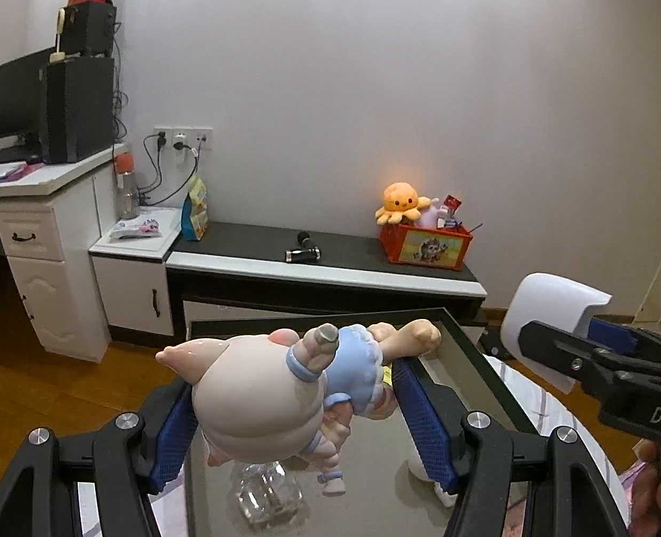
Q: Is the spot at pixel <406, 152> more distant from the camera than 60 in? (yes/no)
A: no
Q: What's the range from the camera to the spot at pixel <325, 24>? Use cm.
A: 95.4 cm
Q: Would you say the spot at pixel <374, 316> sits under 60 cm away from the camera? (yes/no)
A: yes
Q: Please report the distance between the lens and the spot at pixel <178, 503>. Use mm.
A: 175 mm
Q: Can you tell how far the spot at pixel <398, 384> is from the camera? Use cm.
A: 10.3 cm
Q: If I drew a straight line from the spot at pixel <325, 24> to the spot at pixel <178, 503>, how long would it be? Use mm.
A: 1320 mm
